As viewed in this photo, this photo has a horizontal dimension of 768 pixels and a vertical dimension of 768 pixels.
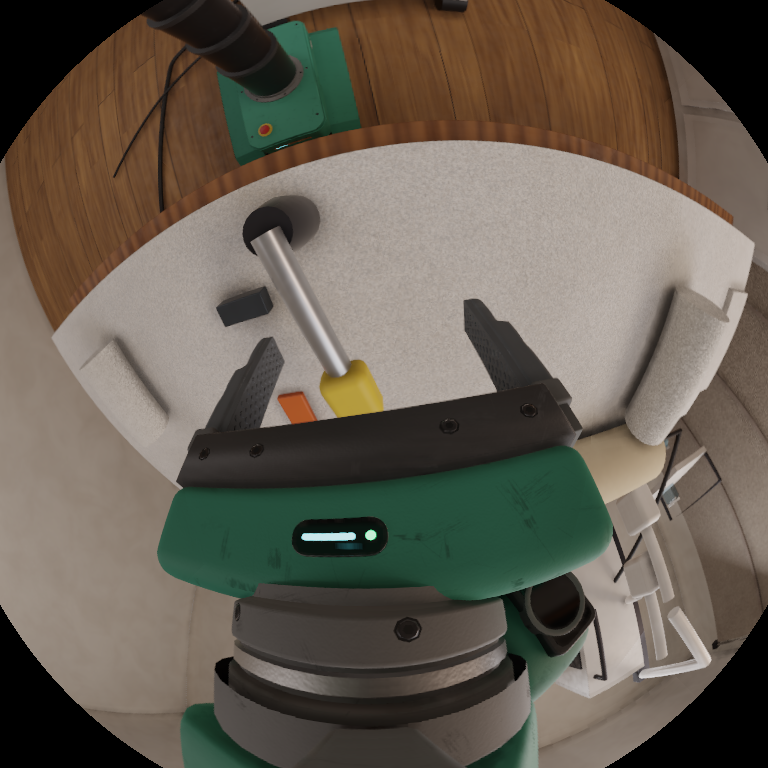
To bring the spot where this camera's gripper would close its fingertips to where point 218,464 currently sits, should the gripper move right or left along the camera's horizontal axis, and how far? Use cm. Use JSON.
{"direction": "left", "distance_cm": 3.7}

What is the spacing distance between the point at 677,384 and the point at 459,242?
2.189 ft

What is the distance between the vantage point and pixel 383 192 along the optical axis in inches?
11.83

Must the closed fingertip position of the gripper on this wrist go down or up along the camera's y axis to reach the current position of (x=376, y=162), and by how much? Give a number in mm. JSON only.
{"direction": "up", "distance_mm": 265}

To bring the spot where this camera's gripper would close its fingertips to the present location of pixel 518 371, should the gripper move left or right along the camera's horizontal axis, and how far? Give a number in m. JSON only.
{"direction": "right", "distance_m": 0.058}

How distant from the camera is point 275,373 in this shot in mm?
145

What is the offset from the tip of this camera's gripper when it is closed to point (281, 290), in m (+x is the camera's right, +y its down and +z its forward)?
(-0.101, -0.070, 0.111)

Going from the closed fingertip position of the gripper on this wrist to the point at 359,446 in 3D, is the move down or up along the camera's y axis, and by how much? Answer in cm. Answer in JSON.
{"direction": "down", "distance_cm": 4.5}

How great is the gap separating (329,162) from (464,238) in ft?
0.734

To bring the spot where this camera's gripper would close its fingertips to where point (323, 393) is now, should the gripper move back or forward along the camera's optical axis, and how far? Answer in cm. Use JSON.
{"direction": "forward", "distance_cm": 19.5}

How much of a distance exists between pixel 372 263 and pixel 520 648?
1.372 feet

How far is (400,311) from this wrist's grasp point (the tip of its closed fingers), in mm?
292

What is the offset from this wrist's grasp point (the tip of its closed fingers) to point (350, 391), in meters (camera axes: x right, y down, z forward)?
(-0.034, 0.040, 0.191)

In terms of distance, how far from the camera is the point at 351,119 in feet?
1.880

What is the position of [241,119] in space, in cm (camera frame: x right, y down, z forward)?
(-50.3, -93.3, 50.7)

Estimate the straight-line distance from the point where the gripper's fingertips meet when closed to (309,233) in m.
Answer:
0.219

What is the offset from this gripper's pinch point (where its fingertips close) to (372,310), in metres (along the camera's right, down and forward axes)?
(-0.009, -0.089, 0.273)

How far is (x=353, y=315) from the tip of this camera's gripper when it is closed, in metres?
0.292

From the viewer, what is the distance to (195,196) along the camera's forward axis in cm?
34.6

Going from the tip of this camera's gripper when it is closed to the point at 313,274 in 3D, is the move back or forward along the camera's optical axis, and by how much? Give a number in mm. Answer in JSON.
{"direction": "forward", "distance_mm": 226}
